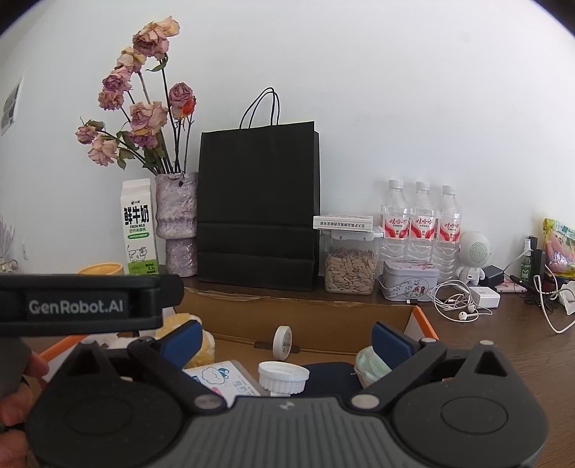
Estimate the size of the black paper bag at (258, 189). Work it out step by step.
Actual size ~ 32.4 cm
Edges: (257, 286), (259, 127)
Size in the image = sqrt((259 - 257)**2 + (286 - 127)**2) = 159 px
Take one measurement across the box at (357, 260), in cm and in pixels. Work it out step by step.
Actual size ~ 10.2 cm
Edges: (324, 262), (378, 260)
Size in the image = sqrt((378 - 324)**2 + (262 - 260)**2) = 54 px
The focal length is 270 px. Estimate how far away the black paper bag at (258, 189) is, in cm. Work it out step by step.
Depth = focal length * actual size / size in the image = 270 * 32.4 / 159 = 55.0 cm
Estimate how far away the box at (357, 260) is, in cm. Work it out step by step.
Depth = focal length * actual size / size in the image = 270 * 10.2 / 54 = 51.0 cm
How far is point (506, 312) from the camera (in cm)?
38.2
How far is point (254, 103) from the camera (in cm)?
56.2
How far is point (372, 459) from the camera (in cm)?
3.7
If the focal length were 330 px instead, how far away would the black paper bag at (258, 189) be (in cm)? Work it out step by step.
Depth = focal length * actual size / size in the image = 330 * 32.4 / 159 = 67.2 cm
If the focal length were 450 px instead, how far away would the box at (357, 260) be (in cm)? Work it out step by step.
Depth = focal length * actual size / size in the image = 450 * 10.2 / 54 = 85.0 cm
